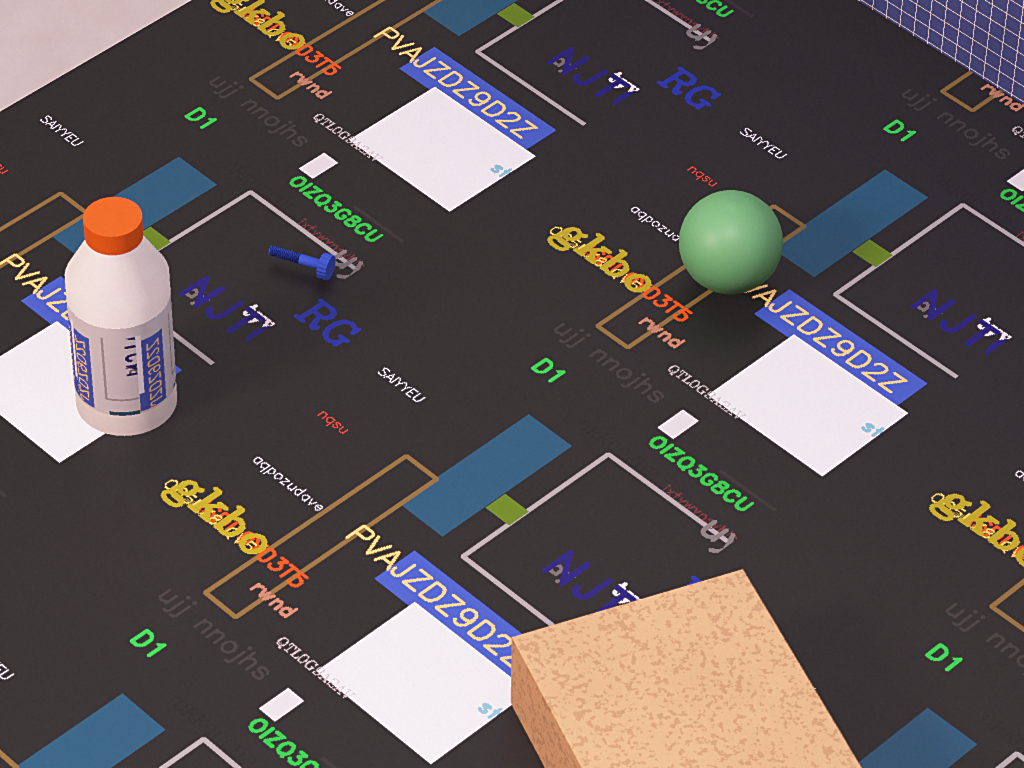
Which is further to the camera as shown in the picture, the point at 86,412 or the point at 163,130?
the point at 163,130

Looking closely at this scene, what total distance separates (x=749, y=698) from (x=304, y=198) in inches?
18.58

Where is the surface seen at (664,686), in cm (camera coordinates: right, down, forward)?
(7.4, 14.6, 196.2)

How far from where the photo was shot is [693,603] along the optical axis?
200.0 cm

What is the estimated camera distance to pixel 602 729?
1.942 m

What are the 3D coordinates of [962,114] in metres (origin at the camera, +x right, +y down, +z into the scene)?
(0.259, -0.155, 2.338)

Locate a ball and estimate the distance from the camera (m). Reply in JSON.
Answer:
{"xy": [730, 242], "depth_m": 2.189}

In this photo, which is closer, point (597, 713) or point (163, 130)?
point (597, 713)

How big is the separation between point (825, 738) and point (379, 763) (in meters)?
0.221

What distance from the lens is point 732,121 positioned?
2.331 m

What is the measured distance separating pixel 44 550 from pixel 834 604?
1.330 feet

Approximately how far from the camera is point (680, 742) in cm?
193.7

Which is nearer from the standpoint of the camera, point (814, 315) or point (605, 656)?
point (605, 656)

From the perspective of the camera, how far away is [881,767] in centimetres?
199.3

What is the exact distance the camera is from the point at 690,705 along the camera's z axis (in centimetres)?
195.4

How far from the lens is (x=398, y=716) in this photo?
2012 mm

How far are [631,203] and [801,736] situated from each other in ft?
1.443

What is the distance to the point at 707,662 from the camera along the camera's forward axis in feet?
6.474
